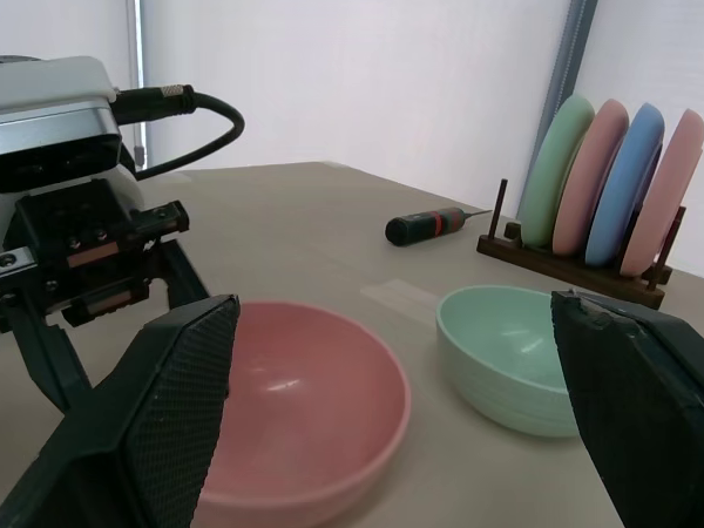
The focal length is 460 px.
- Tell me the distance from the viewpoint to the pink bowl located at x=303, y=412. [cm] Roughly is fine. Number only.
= 27
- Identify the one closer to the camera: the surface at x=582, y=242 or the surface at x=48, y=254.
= surface at x=48, y=254
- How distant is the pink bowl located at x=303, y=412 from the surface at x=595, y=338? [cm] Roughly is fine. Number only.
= 21
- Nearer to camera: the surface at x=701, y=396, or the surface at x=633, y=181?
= surface at x=701, y=396
